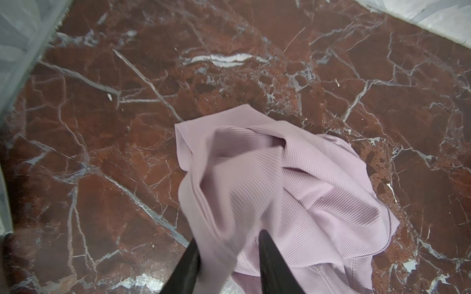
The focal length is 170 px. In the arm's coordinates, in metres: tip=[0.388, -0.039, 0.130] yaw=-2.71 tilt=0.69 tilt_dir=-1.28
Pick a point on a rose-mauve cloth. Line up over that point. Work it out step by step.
Rose-mauve cloth: pixel (306, 196)
Going straight down, the gripper lands at: (233, 241)
Error right in the image ~ 0.084 m
Error up in the image ~ 0.018 m
Image right, in the arm's axes = (cos(yaw), sin(yaw)) = (cos(-2.71), sin(-2.71)) = (-0.908, -0.418)
Image up, in the arm's axes = (-sin(yaw), cos(yaw)) = (0.418, -0.908)
Move = error right * image right + error up * image up = 0.084 * (-0.908, -0.418) + 0.018 * (0.418, -0.908) = (-0.069, -0.051) m
New position = tip + move = (0.388, -0.039) + (-0.069, -0.051) = (0.319, -0.090) m
Distance to move = sqrt((-0.069)**2 + (-0.051)**2) = 0.086 m
Already lined up (within 0.02 m)? 0.086 >= 0.02, so no
